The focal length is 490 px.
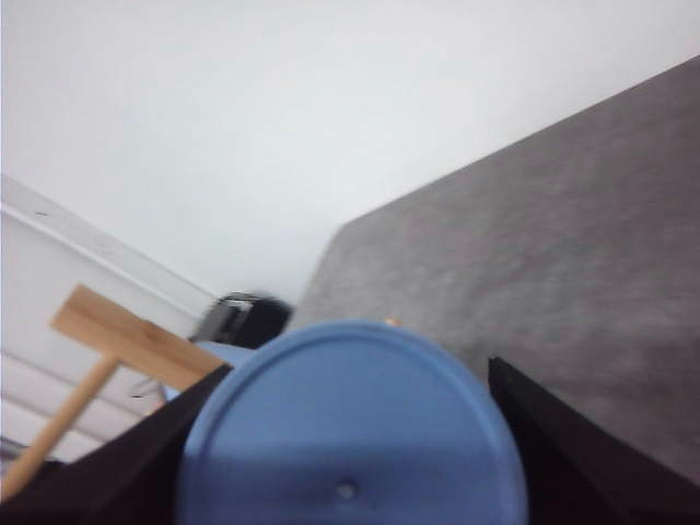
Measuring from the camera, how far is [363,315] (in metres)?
0.78

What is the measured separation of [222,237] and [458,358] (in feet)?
2.44

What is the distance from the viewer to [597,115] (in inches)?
23.13

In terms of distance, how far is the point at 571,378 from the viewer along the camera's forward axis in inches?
16.04

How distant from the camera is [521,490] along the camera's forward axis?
0.08 metres

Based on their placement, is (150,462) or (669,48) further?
(669,48)

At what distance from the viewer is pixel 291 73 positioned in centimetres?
74.3

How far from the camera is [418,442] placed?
0.273 feet

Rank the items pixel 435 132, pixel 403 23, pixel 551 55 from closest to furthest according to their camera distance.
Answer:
pixel 551 55 < pixel 403 23 < pixel 435 132

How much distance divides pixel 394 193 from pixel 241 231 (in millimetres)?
390

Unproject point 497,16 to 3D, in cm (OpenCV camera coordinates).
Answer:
(15.7, -27.9, 56.7)

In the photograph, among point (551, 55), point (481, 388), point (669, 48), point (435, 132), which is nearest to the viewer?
point (481, 388)

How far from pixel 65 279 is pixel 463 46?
3.659 ft

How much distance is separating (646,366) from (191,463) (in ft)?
1.21

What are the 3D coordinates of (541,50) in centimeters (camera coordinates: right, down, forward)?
(21.2, -24.5, 57.9)

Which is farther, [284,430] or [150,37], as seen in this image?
[150,37]

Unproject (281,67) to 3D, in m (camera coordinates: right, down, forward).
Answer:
(-0.116, -0.289, 0.739)

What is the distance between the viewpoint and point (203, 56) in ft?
2.52

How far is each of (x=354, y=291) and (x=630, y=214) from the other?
494 millimetres

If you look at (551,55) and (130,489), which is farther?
(551,55)

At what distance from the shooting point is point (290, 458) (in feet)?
0.27

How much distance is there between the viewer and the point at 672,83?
1.687ft

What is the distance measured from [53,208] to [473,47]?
108.4cm
